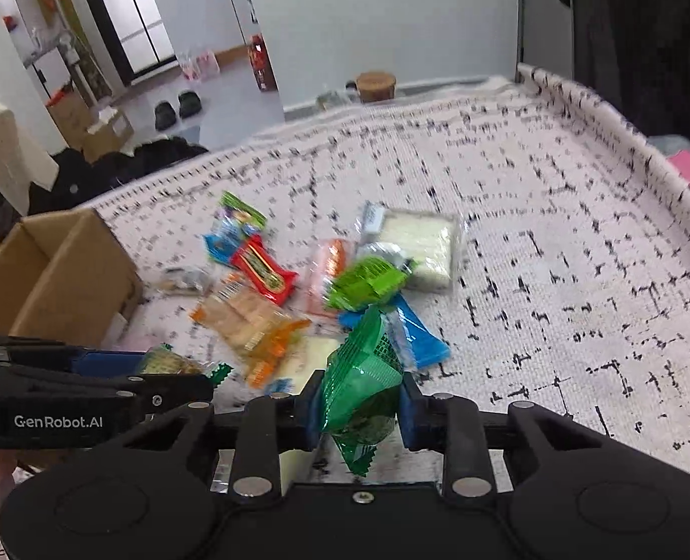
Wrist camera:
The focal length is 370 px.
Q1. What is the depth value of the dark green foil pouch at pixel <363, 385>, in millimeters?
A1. Around 118 mm

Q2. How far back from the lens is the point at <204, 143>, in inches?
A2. Around 56.4 in

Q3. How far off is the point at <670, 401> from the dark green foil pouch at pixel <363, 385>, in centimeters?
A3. Around 19.1 cm

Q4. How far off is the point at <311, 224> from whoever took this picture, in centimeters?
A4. Around 31.0 cm

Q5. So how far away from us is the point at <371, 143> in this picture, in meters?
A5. Around 0.355 m

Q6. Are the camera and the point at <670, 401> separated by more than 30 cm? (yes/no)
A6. No

